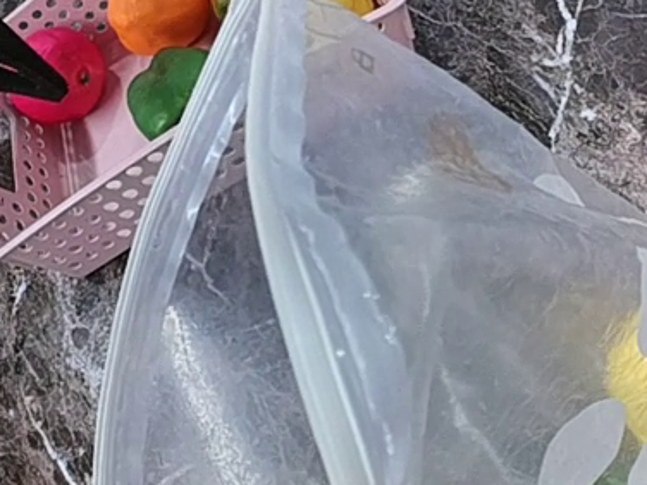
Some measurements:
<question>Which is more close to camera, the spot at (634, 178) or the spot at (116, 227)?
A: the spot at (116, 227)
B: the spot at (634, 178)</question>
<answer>B: the spot at (634, 178)</answer>
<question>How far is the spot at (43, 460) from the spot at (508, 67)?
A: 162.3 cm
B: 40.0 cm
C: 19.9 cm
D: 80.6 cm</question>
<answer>B: 40.0 cm</answer>
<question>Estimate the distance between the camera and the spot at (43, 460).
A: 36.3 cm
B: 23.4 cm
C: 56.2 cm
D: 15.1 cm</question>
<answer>A: 36.3 cm</answer>
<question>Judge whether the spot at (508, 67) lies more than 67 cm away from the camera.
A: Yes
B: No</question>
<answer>B: No</answer>
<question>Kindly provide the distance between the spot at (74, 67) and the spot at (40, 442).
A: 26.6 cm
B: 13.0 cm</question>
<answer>A: 26.6 cm</answer>
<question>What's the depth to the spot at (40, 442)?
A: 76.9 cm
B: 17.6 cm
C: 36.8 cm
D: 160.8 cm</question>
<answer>C: 36.8 cm</answer>
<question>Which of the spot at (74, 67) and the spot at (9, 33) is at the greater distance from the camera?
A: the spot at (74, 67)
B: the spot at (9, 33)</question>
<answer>A: the spot at (74, 67)</answer>
